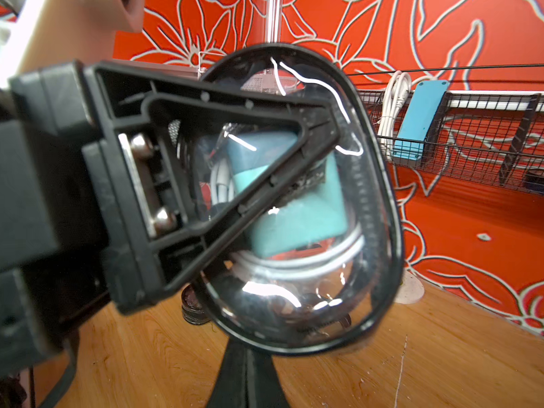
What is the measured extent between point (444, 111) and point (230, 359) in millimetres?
604

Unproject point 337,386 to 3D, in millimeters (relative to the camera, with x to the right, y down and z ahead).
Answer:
(96, 258, 366)

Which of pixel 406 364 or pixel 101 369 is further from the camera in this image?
pixel 406 364

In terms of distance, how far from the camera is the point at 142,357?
35.8 cm

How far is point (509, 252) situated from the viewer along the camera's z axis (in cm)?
53.5

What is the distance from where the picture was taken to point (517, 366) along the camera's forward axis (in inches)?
17.32

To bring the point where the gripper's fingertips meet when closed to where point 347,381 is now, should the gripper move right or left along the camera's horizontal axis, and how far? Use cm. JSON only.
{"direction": "right", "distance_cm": 12.5}

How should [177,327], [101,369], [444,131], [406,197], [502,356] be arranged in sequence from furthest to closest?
[406,197] > [444,131] > [502,356] > [177,327] > [101,369]

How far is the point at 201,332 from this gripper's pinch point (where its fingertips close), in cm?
37.9

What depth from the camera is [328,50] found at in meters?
0.648

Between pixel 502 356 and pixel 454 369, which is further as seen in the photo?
pixel 502 356

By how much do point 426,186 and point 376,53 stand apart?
326mm

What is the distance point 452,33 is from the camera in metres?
0.493

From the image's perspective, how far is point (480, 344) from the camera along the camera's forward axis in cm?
46.9

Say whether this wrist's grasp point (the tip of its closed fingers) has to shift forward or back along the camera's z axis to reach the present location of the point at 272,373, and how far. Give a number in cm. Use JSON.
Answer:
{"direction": "back", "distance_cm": 2.7}

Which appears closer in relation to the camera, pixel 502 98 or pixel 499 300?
pixel 502 98

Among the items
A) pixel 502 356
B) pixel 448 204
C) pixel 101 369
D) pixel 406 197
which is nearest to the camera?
pixel 101 369

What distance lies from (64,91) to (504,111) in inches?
25.80

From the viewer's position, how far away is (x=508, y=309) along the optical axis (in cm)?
55.6

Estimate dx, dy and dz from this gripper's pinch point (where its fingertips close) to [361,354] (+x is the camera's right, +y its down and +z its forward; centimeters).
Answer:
(16.0, 19.2, 32.1)

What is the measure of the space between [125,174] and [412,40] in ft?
2.198

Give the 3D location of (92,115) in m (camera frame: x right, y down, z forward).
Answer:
(-0.053, -0.024, 0.061)

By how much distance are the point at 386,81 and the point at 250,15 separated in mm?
425

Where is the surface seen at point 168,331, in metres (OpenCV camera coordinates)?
(-0.192, 0.217, 0.403)

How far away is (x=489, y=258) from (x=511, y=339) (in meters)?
0.145

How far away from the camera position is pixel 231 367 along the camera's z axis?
0.069 m

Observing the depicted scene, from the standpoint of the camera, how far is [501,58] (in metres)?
0.464
